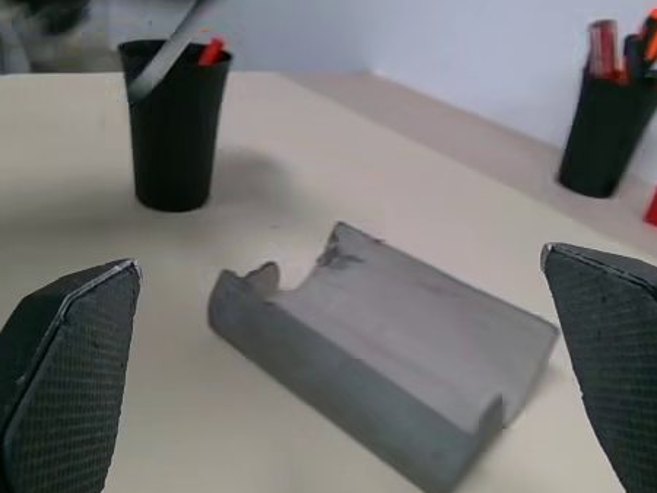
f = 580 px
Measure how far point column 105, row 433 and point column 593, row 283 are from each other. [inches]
2.9 in
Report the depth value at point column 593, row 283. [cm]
8.8 cm
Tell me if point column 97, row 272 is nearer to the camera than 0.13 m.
Yes
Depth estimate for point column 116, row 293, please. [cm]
8.6 cm
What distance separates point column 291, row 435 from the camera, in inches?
10.3 in
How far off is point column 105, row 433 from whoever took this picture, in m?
0.081 m
